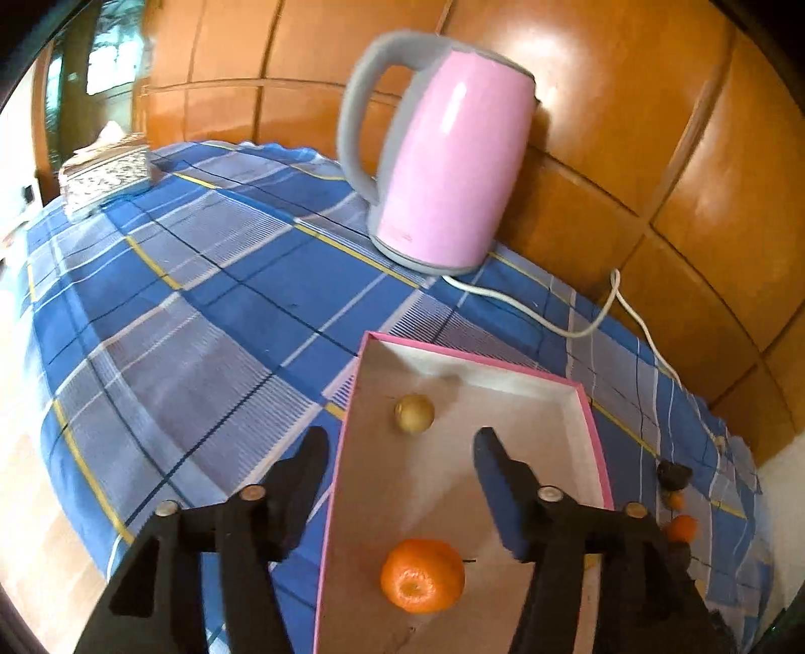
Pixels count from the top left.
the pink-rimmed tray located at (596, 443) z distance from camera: 20 cm.
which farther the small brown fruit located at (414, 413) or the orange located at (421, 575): The small brown fruit.
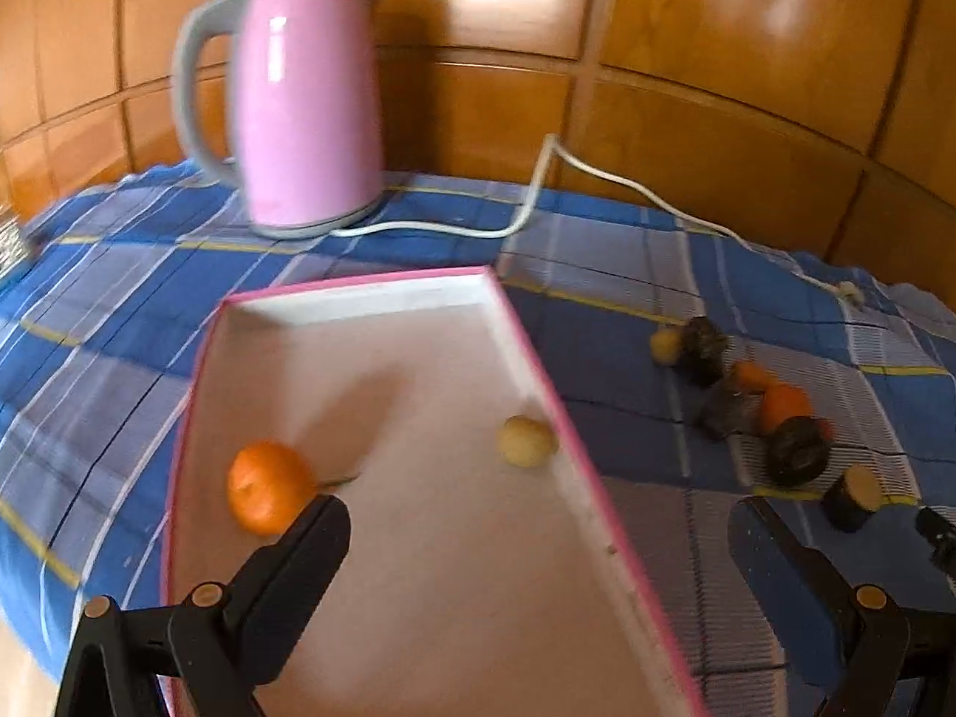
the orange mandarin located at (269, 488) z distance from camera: 16 cm.
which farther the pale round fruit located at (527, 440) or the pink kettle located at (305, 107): The pink kettle.
